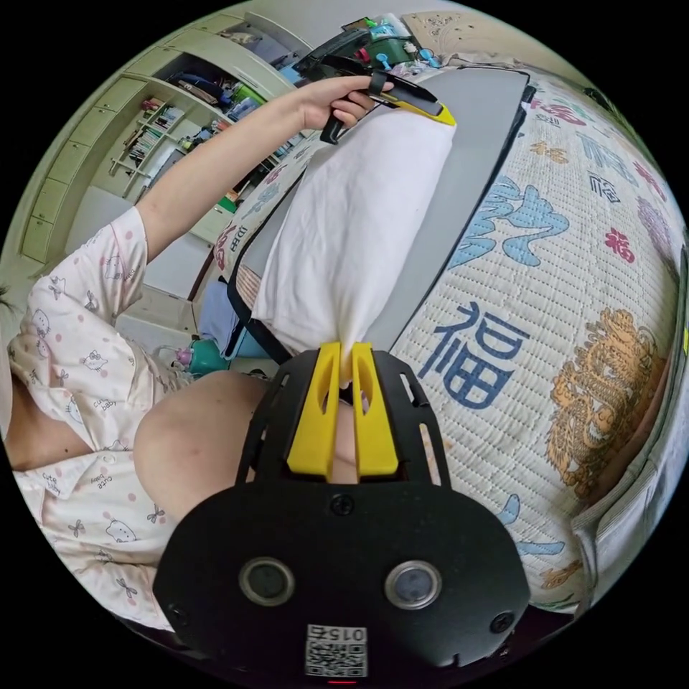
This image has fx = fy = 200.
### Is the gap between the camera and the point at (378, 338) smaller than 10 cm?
Nope

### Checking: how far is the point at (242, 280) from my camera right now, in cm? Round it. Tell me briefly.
The z-distance from the camera to the point at (242, 280) is 63 cm.

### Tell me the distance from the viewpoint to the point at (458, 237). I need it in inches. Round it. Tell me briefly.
The z-distance from the camera to the point at (458, 237) is 10 in.

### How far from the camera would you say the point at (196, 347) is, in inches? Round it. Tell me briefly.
The point at (196, 347) appears at a camera distance of 69 in.

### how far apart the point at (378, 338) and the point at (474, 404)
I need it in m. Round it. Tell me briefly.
distance from the point at (378, 338) to the point at (474, 404) is roughly 0.16 m

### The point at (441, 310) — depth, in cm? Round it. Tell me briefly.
The camera is separated from the point at (441, 310) by 26 cm.

